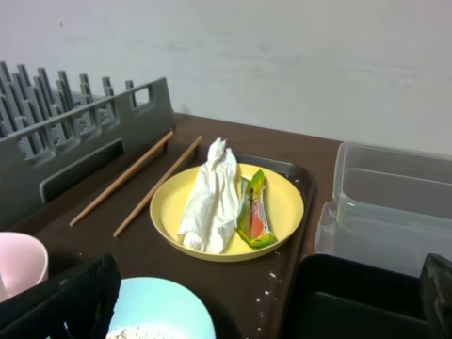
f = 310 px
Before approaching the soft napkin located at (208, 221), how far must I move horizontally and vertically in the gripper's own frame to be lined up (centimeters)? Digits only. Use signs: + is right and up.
-7, -12
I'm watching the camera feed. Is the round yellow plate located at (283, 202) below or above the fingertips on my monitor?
above
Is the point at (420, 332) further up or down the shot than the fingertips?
down
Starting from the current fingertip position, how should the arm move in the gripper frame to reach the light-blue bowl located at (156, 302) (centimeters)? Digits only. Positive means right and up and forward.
-9, -12, 10
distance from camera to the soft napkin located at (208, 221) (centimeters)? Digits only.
34
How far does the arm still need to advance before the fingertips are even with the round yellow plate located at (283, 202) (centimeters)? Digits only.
27
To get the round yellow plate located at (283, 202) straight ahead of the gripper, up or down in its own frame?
down
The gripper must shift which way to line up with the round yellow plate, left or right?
right
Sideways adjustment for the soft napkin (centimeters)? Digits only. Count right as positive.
-7
